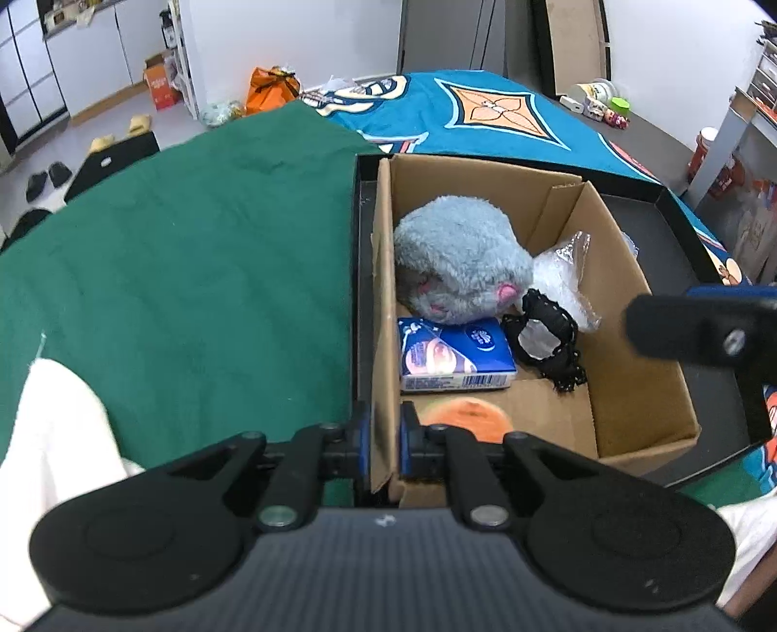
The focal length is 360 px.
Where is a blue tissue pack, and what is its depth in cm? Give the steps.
Position in the image: (470, 356)
Opposite edges: (456, 325), (459, 389)
Size in the image = √((459 − 456)² + (389 − 325)²) = 64 px
Actual size ≈ 4.0 cm
Distance from the camera = focal length × actual size ÷ size in the image = 360 × 4.0 ÷ 64 = 22.5 cm
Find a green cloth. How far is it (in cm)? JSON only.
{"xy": [190, 286], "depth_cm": 28.1}
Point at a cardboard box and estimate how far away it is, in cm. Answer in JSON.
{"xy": [632, 417], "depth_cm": 16.5}
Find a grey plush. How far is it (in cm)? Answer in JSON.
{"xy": [462, 266], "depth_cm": 19.5}
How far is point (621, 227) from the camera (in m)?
0.337
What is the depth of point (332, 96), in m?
0.460
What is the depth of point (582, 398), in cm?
21.5
